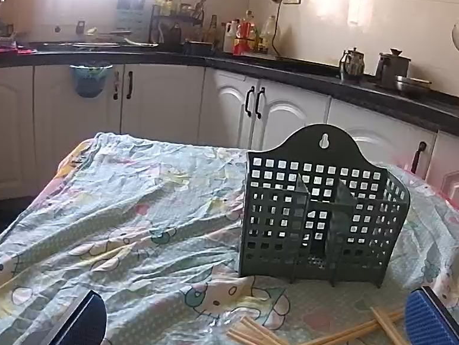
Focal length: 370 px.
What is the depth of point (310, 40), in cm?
187.5
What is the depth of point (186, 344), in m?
0.291
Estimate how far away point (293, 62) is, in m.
1.388
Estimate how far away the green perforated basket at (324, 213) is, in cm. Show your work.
Actual size ~ 17.4 cm
Opposite edges: (320, 278), (333, 126)
Size in pixels = sqrt((333 - 320)**2 + (278 - 126)**2) = 153 px
Depth = focal length * actual size / size in pixels = 370 * 17.4 / 153 = 42.1 cm
